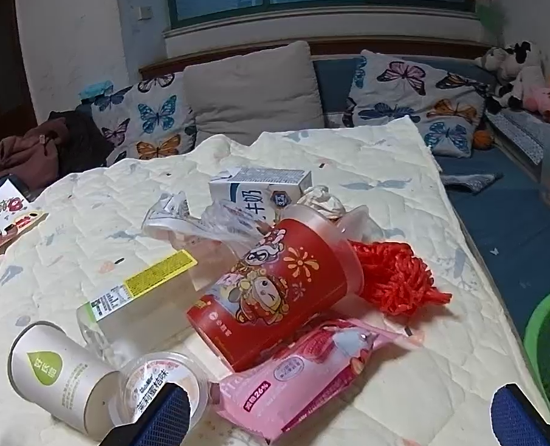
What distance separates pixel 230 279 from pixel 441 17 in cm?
241.0

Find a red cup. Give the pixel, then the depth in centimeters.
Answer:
(277,288), 24.7 centimeters

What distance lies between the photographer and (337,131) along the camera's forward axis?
2.183 ft

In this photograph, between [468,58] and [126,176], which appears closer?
[126,176]

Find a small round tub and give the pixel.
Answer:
(161, 379)

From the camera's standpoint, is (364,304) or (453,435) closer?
(453,435)

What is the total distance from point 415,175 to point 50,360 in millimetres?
476

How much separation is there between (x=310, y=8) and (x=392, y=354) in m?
2.40

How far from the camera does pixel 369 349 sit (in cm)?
23.6

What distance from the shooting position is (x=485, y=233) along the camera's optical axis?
0.87 metres

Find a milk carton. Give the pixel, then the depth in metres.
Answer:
(259,191), 0.391 metres

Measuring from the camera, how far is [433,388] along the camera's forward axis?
220mm

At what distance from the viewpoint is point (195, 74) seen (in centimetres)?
166.6

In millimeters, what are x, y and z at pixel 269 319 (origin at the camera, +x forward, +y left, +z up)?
(243, 4, -63)

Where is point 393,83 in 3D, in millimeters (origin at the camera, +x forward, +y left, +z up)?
(1489, -483, 620)

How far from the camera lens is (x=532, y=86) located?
3.980 ft

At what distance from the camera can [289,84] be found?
5.163 ft

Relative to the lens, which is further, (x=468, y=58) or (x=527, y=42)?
(x=468, y=58)

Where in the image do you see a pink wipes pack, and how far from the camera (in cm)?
[304,382], 21.0 cm

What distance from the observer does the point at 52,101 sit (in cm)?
197.3

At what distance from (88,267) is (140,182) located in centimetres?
23.3
